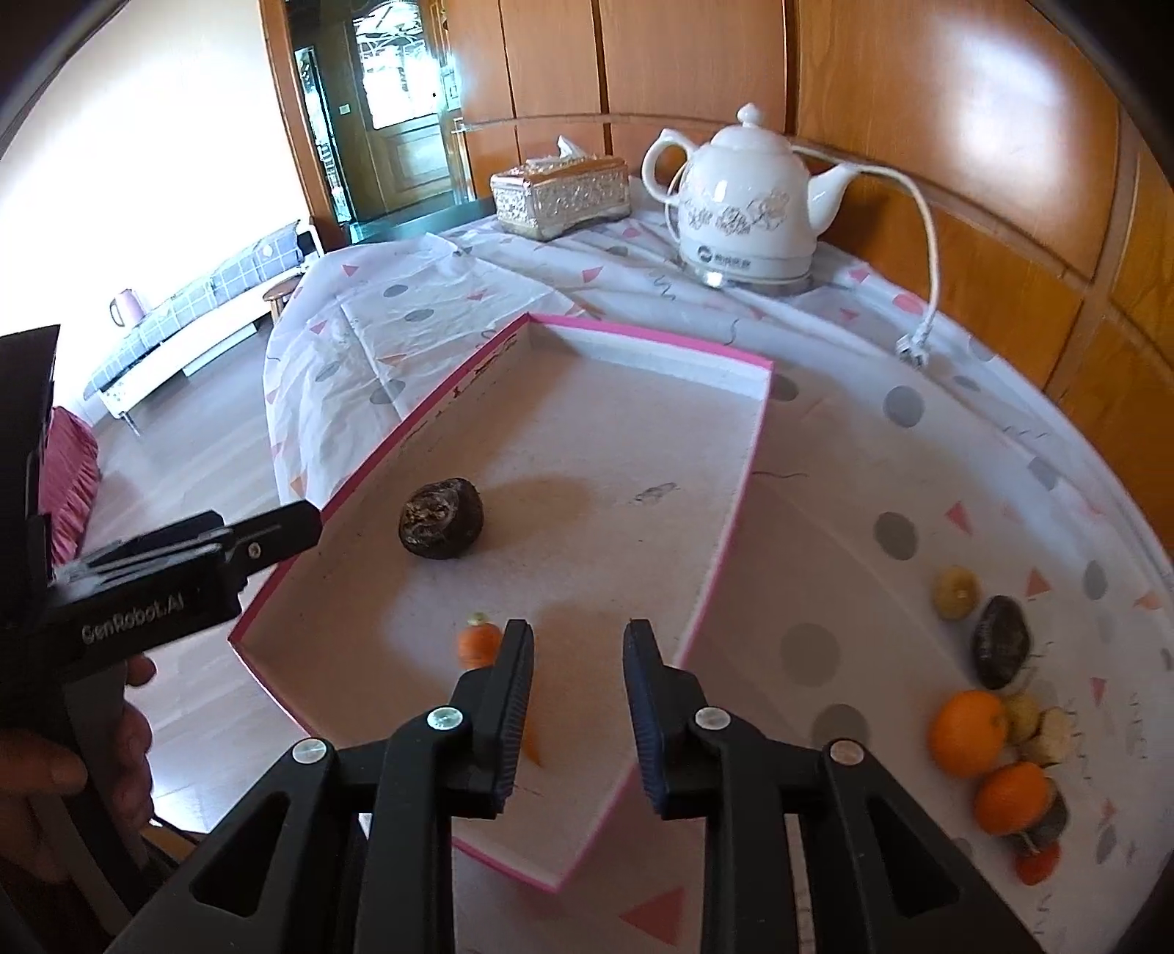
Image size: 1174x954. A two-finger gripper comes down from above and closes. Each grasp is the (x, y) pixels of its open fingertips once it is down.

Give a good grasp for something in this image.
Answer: [[387, 557], [500, 498]]

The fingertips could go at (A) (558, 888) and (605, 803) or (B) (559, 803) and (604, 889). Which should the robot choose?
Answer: B

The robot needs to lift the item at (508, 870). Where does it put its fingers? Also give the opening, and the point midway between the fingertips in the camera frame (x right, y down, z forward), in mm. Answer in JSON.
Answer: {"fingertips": [[462, 884], [664, 779]], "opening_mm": 89, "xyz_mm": [-5, 120, 135]}

